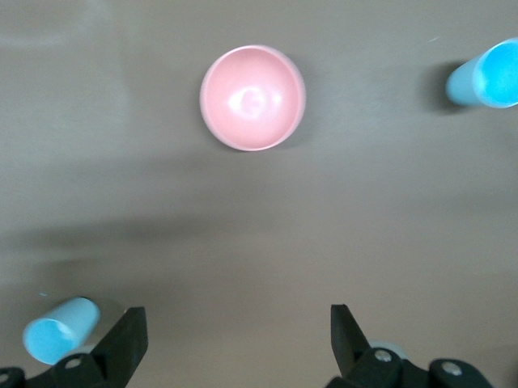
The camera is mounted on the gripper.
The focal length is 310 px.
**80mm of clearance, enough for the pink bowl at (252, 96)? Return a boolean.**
False

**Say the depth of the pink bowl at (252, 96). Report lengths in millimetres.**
447mm

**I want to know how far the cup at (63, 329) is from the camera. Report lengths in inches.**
17.9in

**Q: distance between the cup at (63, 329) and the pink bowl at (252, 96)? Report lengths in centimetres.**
43.8cm

